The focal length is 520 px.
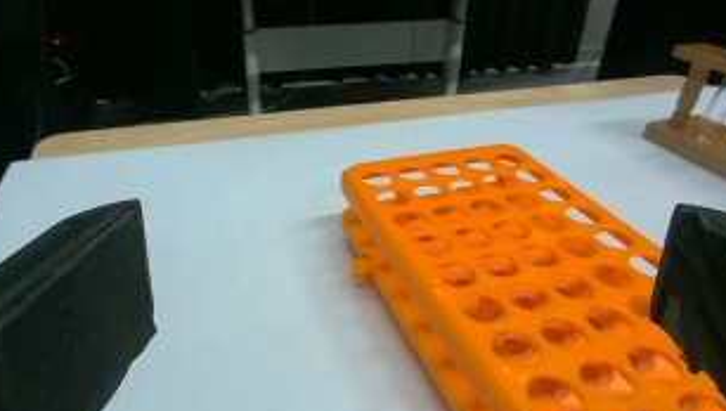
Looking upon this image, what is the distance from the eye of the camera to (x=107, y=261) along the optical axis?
73 millimetres

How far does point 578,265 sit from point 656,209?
183 millimetres

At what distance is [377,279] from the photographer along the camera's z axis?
0.886 ft

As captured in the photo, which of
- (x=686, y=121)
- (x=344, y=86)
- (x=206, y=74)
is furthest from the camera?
(x=344, y=86)

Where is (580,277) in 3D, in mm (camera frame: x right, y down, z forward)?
(96, 32, 228)

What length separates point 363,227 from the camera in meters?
0.299

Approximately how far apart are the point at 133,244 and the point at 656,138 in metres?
0.497

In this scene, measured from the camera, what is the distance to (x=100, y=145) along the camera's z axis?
0.465 meters

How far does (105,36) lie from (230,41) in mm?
501

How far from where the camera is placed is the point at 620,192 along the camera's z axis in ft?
1.289

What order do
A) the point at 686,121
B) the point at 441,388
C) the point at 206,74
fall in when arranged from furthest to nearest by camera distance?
the point at 206,74, the point at 686,121, the point at 441,388

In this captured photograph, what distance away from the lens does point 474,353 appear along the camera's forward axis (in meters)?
0.188

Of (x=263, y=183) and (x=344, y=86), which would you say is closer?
(x=263, y=183)

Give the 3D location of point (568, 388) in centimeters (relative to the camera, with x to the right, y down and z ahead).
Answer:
(7.1, 6.3, 17.9)

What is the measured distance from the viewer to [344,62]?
185.8 centimetres

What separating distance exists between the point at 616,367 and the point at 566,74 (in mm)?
2718

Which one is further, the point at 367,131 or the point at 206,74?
the point at 206,74

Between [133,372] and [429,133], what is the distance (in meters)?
0.323

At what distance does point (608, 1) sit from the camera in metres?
2.623

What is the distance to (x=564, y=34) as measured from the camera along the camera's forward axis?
102.95 inches

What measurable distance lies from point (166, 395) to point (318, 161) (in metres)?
0.231

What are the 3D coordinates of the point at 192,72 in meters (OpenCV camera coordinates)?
(-0.546, -0.428, 1.628)

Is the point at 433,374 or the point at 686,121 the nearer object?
the point at 433,374
